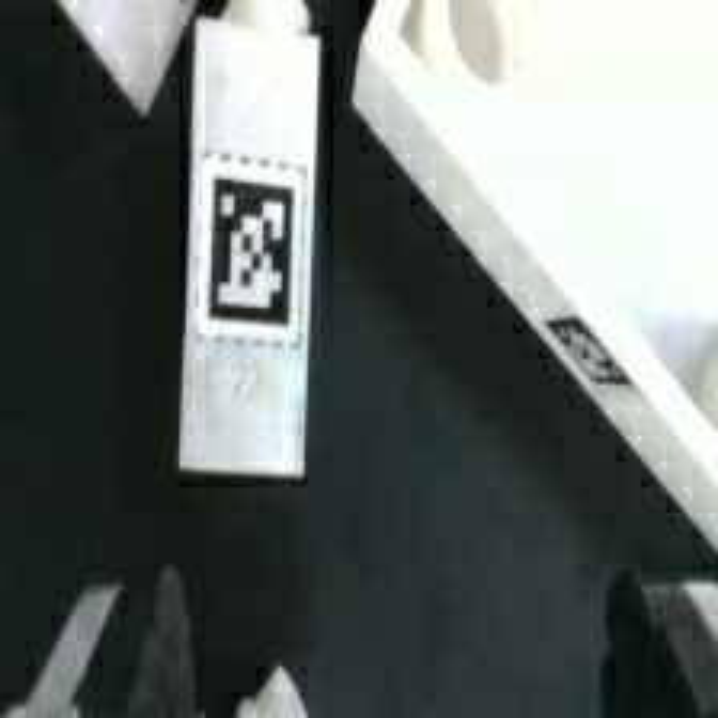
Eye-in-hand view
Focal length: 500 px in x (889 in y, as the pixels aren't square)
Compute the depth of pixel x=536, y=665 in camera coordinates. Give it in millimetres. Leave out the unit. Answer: 164
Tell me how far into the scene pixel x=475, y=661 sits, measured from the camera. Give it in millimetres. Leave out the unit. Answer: 163
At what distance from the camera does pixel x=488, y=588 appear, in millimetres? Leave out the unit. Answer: 163
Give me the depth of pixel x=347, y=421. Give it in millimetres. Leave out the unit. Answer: 159
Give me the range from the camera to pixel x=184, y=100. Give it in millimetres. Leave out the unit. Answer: 154
